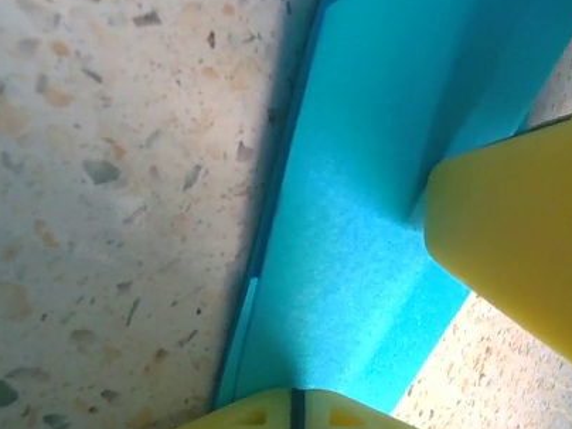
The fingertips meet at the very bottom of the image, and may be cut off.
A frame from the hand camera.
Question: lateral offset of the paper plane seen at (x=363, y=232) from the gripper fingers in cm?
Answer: 1.1 cm right

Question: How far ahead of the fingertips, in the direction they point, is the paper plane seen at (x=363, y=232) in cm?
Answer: 1.8 cm

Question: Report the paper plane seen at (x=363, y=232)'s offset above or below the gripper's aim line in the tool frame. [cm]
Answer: 2.6 cm up

